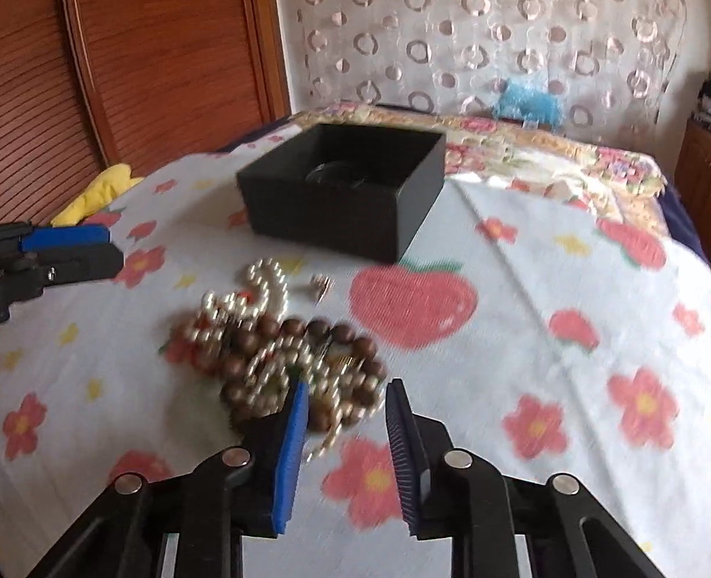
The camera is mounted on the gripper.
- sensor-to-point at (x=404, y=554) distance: 113 mm
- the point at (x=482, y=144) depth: 1104 mm
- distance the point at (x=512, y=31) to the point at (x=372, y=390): 2060 mm
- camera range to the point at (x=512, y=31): 1402 mm
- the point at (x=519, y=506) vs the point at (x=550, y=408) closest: the point at (x=519, y=506)
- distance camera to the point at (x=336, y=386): 157 mm
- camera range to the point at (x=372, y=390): 158 mm
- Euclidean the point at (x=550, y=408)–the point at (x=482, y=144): 1152 mm
